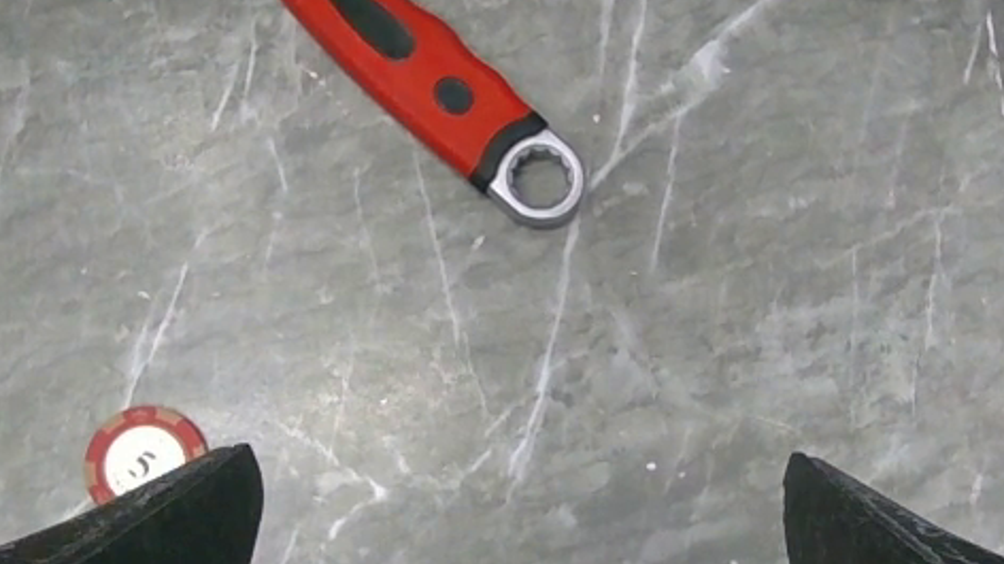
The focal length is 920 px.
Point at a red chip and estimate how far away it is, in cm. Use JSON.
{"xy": [147, 443], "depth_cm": 30.7}
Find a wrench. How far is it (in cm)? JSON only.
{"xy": [390, 41], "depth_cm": 31.2}
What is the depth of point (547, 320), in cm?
32.3
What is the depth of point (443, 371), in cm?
31.9
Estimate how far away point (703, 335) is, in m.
0.328
